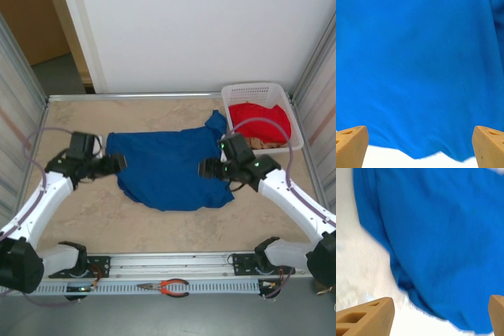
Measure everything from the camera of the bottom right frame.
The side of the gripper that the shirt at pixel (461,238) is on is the right.
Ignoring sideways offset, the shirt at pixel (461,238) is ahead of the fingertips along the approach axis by 7 inches.
